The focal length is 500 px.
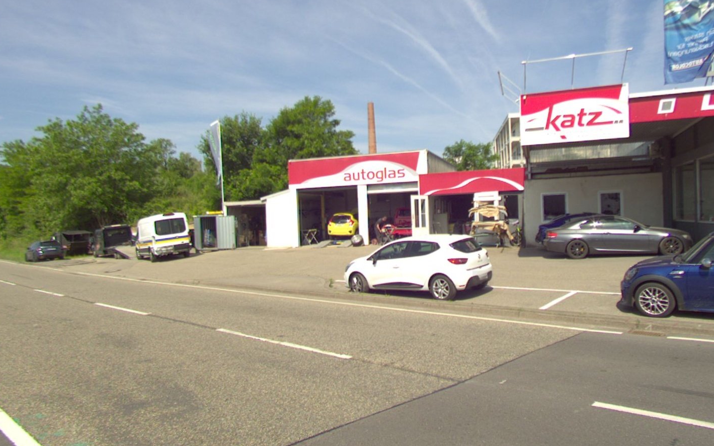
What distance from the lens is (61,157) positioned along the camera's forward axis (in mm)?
41916

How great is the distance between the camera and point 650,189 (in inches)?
782

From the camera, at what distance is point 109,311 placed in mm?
12176

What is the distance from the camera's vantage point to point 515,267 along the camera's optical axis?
1638 cm

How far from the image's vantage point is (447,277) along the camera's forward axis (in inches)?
435

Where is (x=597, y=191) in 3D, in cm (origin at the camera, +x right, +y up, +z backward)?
(1006, 129, -2058)

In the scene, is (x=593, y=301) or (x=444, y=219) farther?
(x=444, y=219)

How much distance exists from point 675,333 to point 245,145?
37.5 meters

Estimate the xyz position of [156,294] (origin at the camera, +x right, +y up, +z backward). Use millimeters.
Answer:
(-6281, -2201, -16057)

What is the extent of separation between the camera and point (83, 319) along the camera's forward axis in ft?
35.4

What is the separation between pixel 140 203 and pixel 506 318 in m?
46.5

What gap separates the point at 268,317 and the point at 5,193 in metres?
60.3

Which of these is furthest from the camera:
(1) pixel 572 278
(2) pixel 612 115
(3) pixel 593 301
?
(2) pixel 612 115

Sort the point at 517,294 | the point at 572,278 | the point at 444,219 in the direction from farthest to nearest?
1. the point at 444,219
2. the point at 572,278
3. the point at 517,294

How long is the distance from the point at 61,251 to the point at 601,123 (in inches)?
1588

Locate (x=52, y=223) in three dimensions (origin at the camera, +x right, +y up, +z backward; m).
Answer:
(-25.22, -0.02, -43.00)

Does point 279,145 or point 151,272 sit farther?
point 279,145

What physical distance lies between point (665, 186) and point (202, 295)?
1766 centimetres

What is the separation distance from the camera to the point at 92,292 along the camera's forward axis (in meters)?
17.5

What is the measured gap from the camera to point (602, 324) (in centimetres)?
793

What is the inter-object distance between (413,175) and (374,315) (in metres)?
16.5

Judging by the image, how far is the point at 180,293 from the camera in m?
16.2
